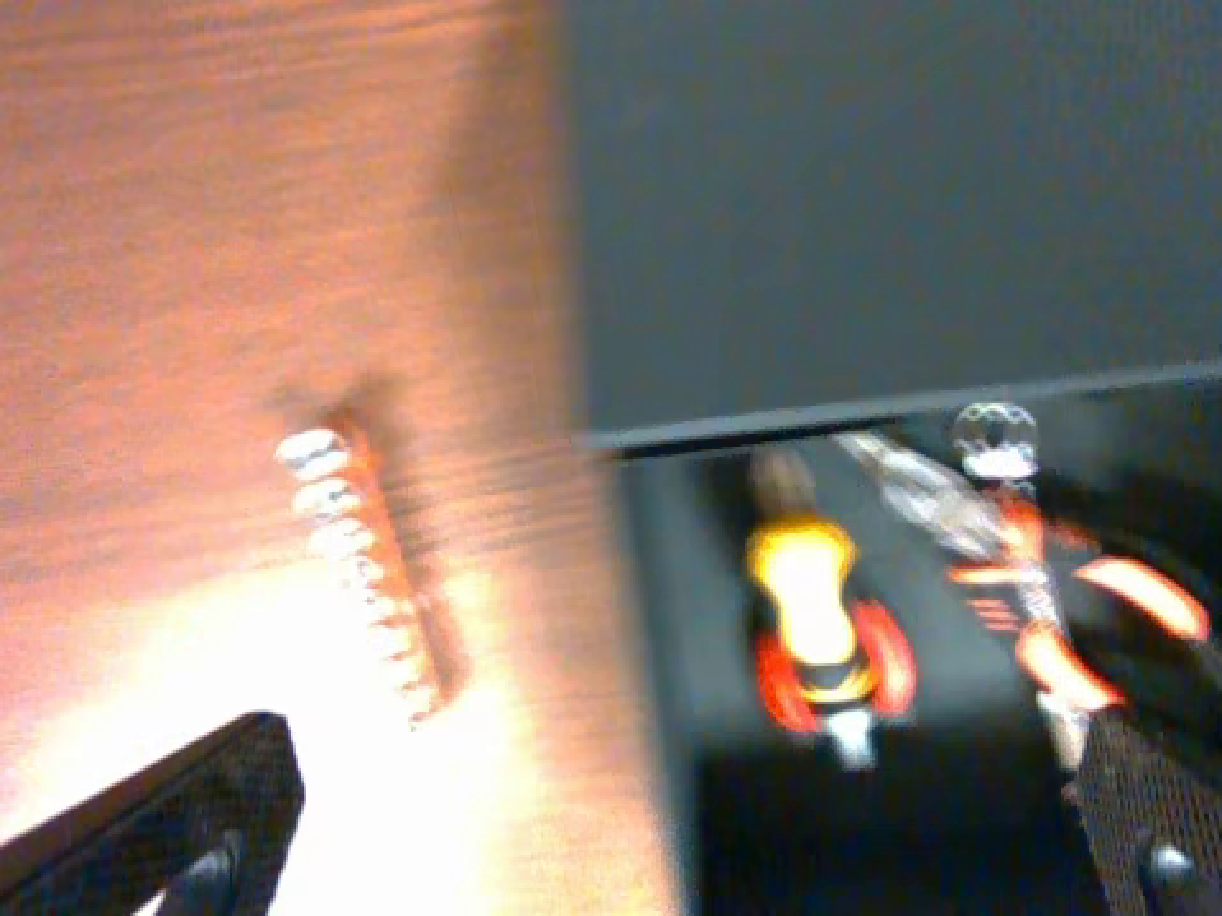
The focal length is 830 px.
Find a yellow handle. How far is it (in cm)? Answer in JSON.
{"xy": [799, 549], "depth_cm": 24.5}
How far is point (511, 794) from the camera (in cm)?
32.5
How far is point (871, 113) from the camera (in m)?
0.213
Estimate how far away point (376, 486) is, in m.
0.297
